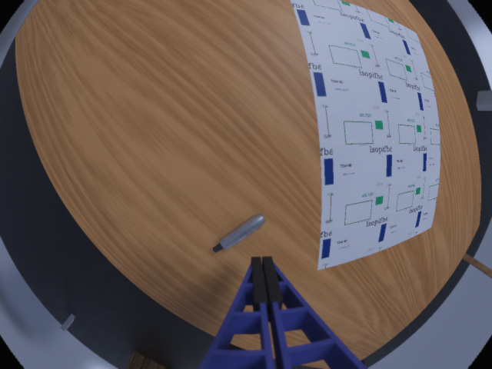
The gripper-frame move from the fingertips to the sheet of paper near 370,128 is 10.7 centimetres to the right, 9.9 centimetres up and 4.5 centimetres forward.
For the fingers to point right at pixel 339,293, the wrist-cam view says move down.
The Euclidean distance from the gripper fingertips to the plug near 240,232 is 3.8 centimetres.
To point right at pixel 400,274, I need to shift 22.5 centimetres to the right and 9.5 centimetres down.
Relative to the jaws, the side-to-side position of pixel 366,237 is 12.0 centimetres to the right.
